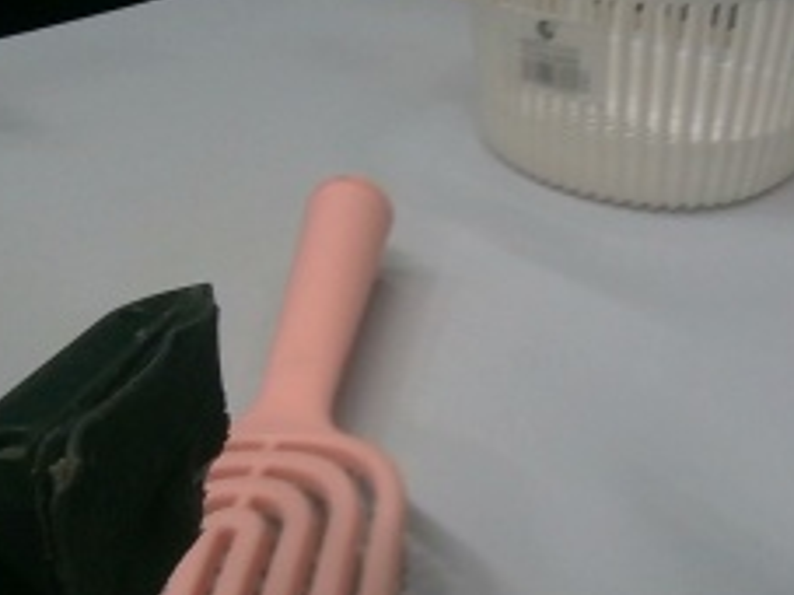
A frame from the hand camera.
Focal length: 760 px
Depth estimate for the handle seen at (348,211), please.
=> 24.4 cm.
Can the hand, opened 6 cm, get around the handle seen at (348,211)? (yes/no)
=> Yes.
